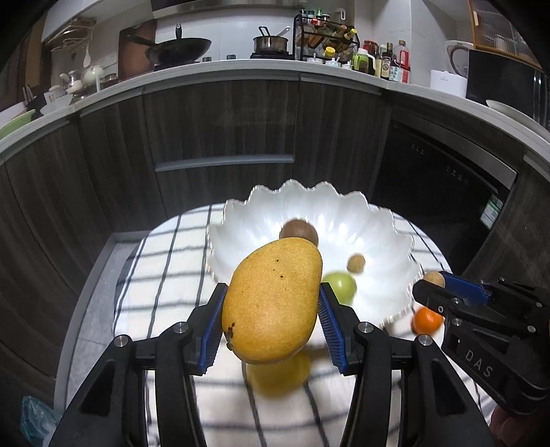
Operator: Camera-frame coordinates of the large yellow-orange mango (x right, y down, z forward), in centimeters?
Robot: (0.0, 3.0, 9.0)
